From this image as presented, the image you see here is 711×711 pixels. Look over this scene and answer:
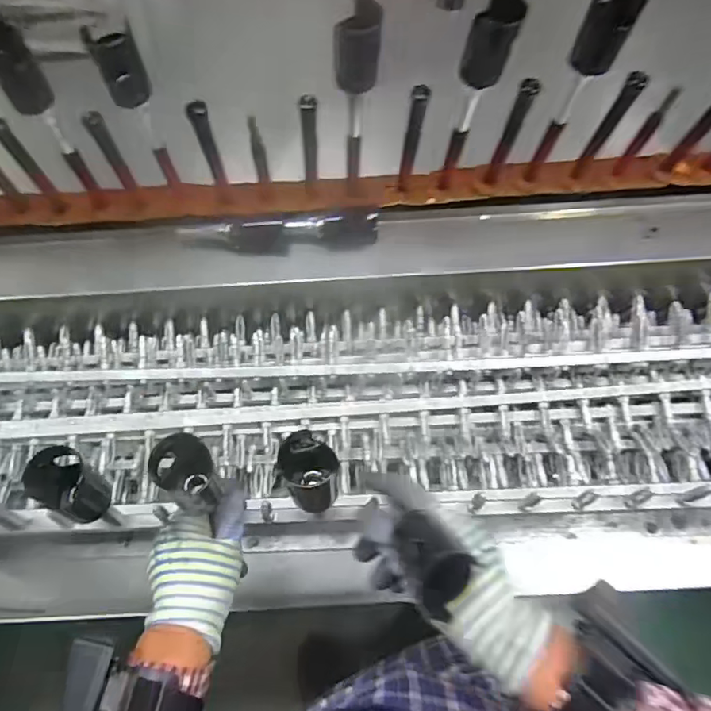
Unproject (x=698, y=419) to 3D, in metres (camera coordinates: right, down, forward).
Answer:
(0.387, 0.073, 0.663)

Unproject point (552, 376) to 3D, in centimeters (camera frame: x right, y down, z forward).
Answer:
(23.1, 2.5, 67.4)

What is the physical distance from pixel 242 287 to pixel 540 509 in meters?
0.448

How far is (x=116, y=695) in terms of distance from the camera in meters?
0.370

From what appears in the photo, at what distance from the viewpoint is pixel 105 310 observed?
0.694 meters

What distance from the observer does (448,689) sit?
1.467ft

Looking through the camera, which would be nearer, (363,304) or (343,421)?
(343,421)

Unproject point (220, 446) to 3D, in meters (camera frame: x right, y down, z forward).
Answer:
(-0.167, 0.110, 0.641)

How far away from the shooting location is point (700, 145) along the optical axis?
0.651 metres

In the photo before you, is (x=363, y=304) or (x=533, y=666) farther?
(x=363, y=304)

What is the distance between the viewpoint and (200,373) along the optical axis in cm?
62.9

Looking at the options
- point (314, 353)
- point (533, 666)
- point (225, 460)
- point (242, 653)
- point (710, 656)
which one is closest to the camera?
point (533, 666)

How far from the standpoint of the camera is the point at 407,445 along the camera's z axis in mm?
658

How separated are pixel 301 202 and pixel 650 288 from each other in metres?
0.486

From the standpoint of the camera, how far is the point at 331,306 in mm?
731

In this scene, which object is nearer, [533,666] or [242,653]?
[533,666]

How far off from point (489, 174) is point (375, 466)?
37.2cm

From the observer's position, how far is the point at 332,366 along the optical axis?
0.649m

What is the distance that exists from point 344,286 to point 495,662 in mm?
476

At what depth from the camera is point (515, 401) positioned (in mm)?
658

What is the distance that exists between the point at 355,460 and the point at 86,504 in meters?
0.329

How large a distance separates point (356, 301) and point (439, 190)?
0.173m

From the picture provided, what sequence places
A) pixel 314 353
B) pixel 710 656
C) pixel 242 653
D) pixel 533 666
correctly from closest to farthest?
pixel 533 666
pixel 314 353
pixel 242 653
pixel 710 656
